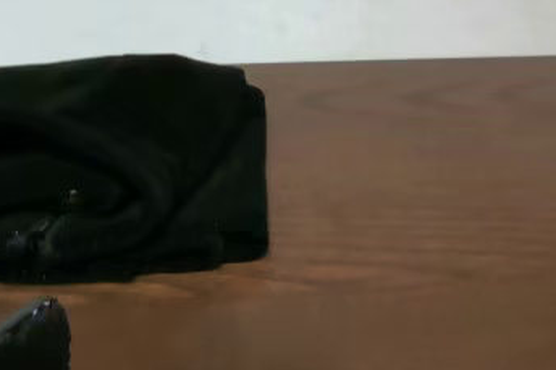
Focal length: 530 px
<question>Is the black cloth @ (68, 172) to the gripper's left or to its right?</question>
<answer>I'd say left.</answer>
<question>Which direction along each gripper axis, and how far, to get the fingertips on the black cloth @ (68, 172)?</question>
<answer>It's 153 mm left, 96 mm down and 219 mm forward in the gripper's frame.</answer>
